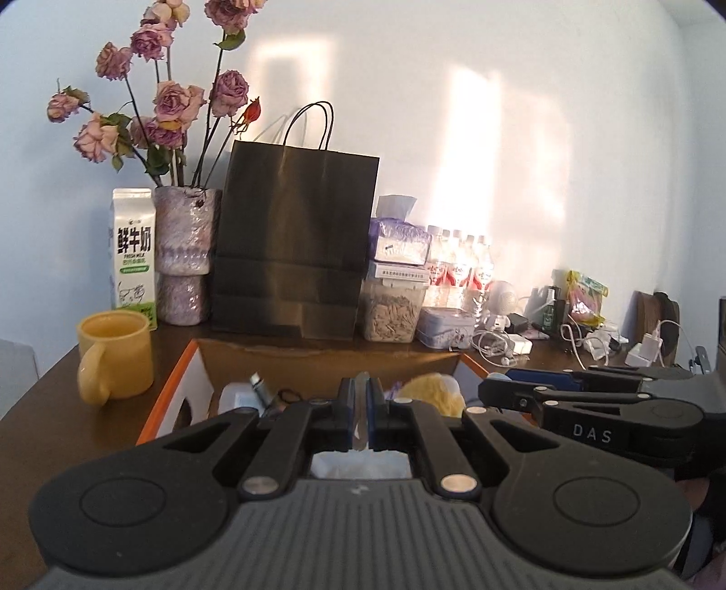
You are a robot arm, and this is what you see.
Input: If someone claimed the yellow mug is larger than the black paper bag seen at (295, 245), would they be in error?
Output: yes
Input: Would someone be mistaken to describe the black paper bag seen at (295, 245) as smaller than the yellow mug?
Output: yes
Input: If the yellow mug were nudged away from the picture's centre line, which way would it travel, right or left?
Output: left
